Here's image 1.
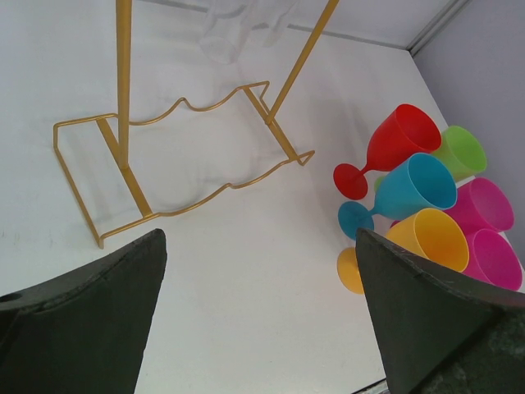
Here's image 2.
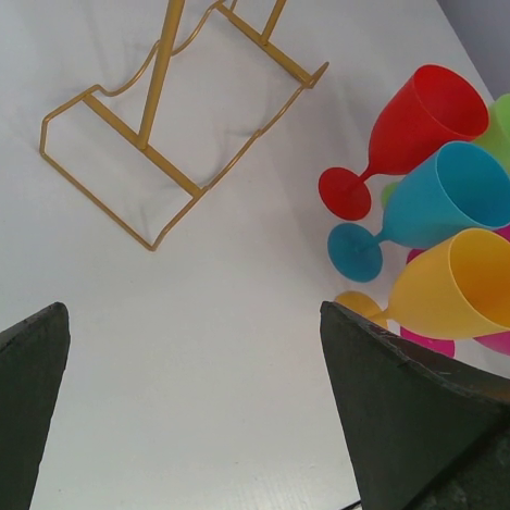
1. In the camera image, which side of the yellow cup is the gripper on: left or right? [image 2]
left
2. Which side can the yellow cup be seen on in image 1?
right
